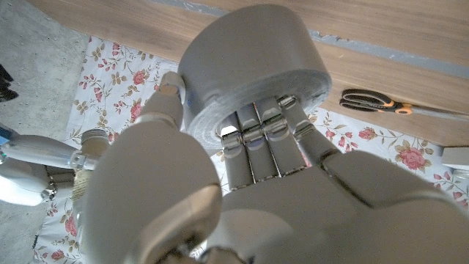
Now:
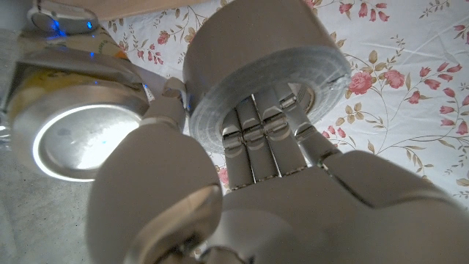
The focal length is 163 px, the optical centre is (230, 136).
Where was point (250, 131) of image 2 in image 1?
moved
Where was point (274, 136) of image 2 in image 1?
moved
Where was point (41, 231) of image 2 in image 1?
out of view
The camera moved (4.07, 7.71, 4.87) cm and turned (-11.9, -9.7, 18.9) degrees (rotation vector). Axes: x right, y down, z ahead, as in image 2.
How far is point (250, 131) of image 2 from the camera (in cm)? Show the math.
Same point in image 1: it moved, so can't triangulate
Depth ≈ 10.4 cm
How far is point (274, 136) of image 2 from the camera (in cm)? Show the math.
Same point in image 1: it moved, so can't triangulate
Depth ≈ 9.6 cm
